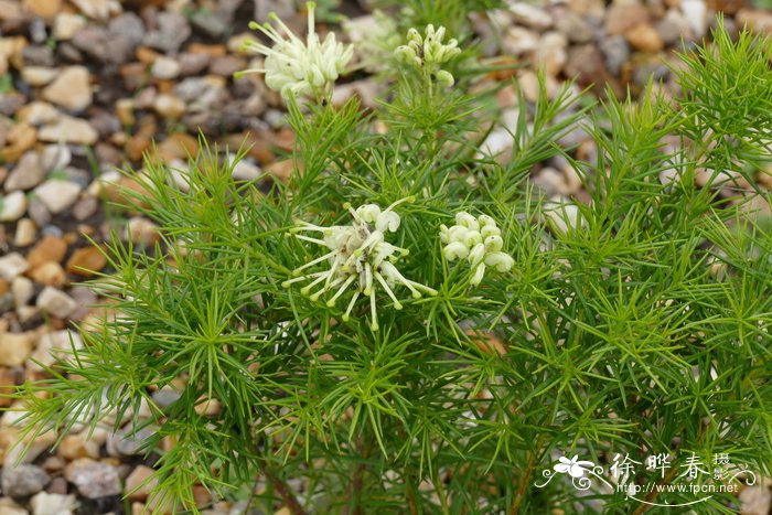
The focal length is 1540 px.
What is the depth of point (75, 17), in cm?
69.8
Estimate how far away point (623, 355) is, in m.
0.38
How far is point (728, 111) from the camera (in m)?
0.41
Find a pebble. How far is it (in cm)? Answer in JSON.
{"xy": [68, 131], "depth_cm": 65.8}
